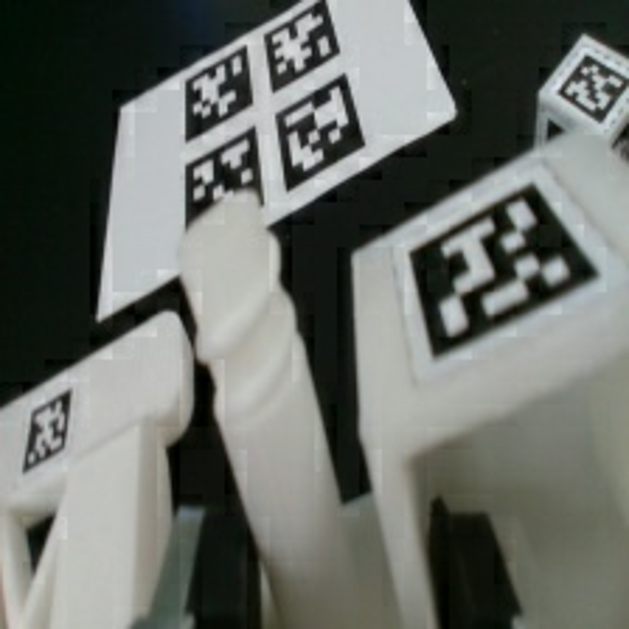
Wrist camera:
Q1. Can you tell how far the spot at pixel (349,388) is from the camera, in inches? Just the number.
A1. 7.6

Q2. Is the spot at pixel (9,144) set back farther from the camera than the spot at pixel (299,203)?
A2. Yes

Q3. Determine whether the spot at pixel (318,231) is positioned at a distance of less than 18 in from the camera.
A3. Yes

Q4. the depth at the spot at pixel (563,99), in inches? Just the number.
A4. 7.3

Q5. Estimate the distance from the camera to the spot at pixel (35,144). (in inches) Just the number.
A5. 14.0

